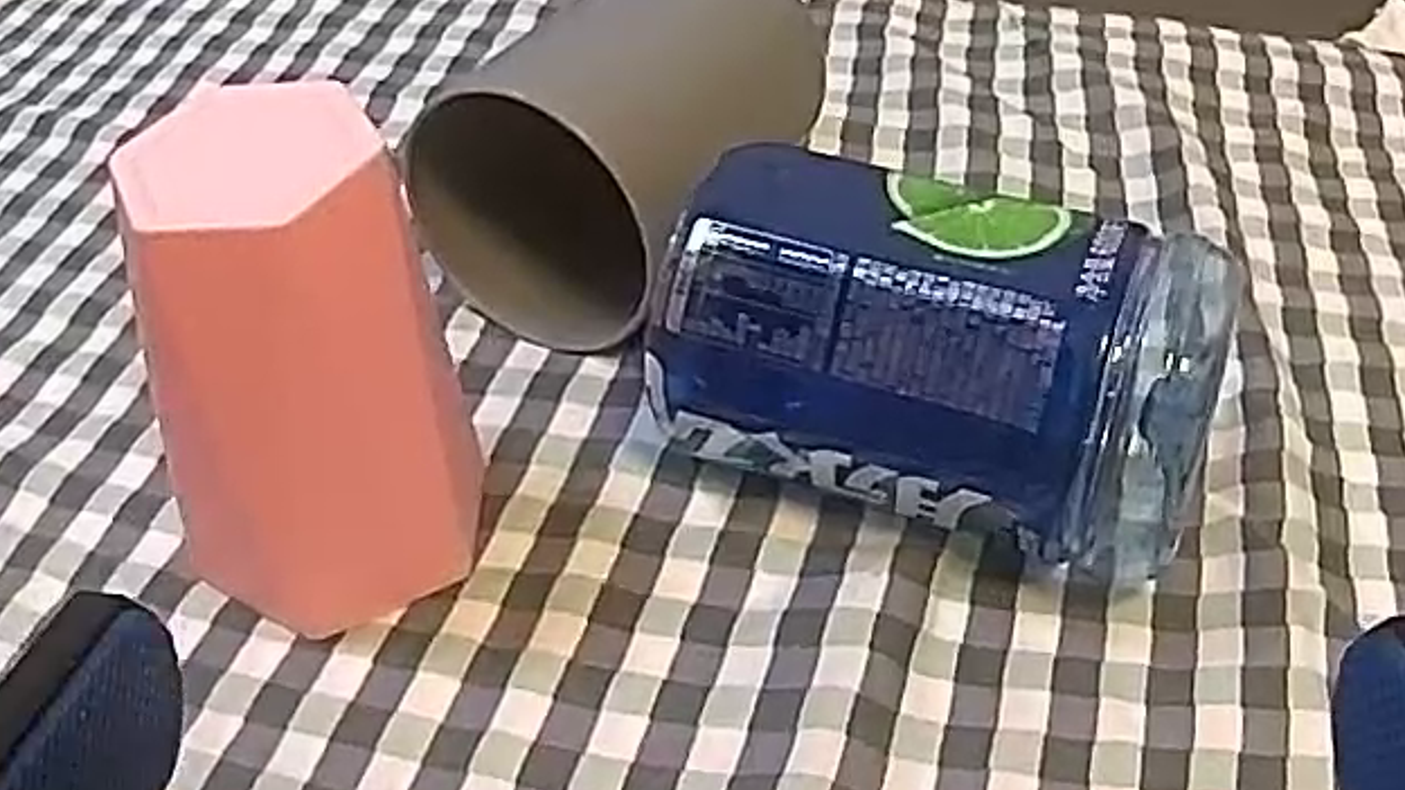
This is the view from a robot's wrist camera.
Query: I'm wondering whether the blue bottle is less wide than 3 cm.
a. No
b. Yes
Result: a
Query: Give the true size of the blue bottle along its longest axis.
a. 10.9 cm
b. 22.6 cm
Result: a
Query: closer one? the grey cup at (568, 248) / the blue bottle
a. the grey cup
b. the blue bottle
Result: b
Query: Measure the straight-line distance from the pink hexagonal cup at (318, 442) to the blue bottle at (895, 338).
a. 23.8 cm
b. 10.8 cm
c. 16.1 cm
Result: b
